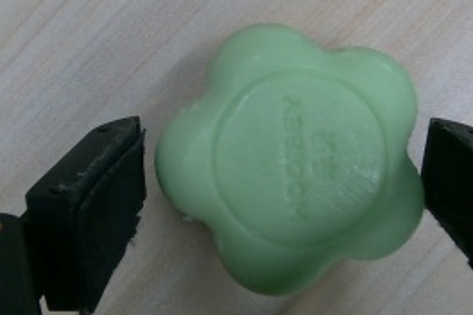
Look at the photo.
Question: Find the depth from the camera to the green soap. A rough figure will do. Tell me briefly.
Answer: About 8 centimeters from the camera.

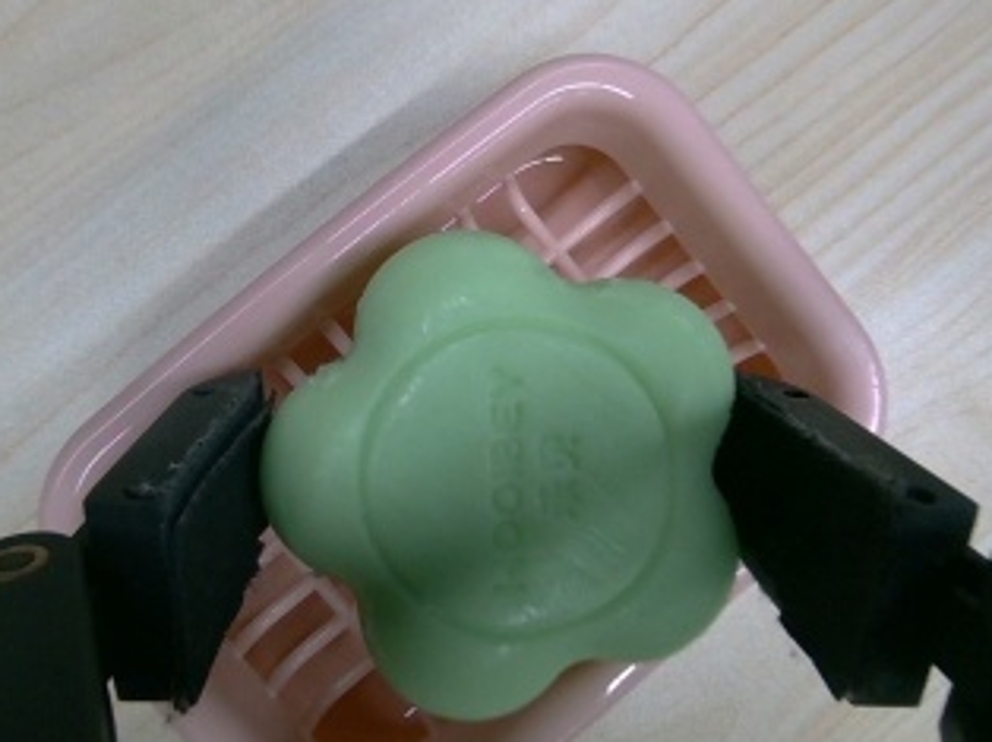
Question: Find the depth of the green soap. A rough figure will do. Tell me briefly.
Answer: About 8 centimeters from the camera.

